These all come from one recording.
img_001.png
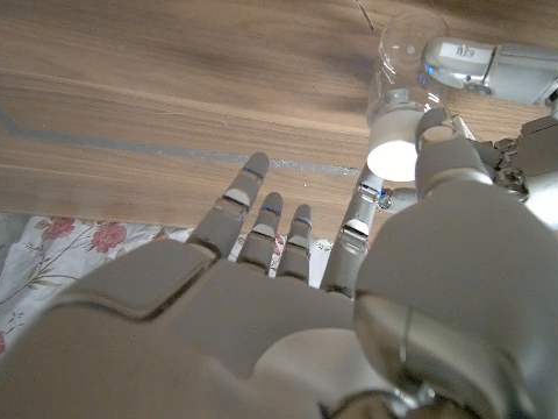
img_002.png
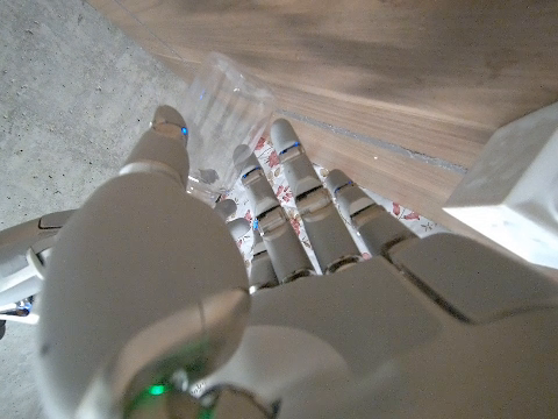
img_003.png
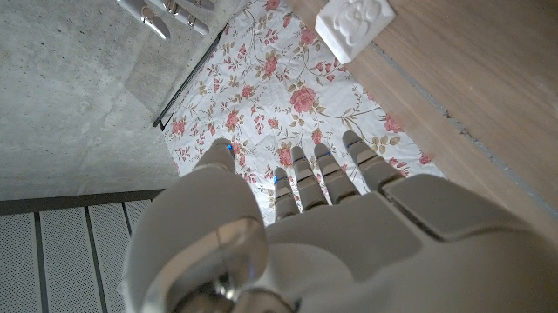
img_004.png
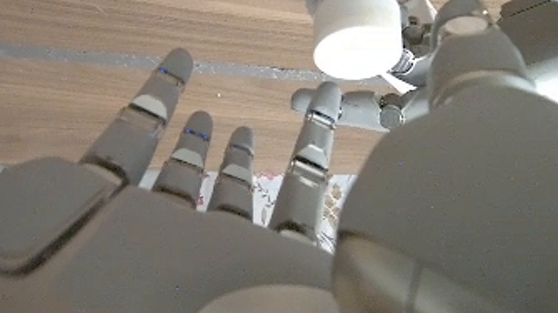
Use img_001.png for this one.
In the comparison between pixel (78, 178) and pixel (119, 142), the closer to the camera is pixel (119, 142).
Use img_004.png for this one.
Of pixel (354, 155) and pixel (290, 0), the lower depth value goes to pixel (290, 0).
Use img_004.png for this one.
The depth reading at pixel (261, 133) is 51 centimetres.
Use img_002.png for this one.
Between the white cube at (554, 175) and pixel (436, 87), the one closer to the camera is the white cube at (554, 175).
